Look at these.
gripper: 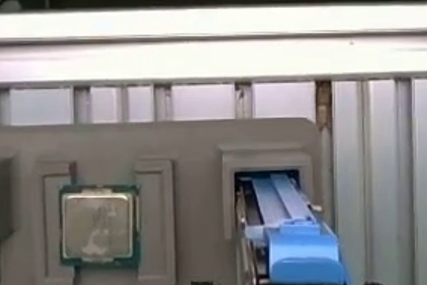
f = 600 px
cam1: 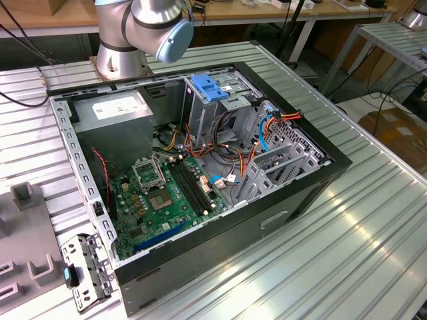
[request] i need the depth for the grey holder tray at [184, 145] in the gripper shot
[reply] 28.5 centimeters.
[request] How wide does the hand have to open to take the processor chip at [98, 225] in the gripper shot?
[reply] 3.4 centimeters.
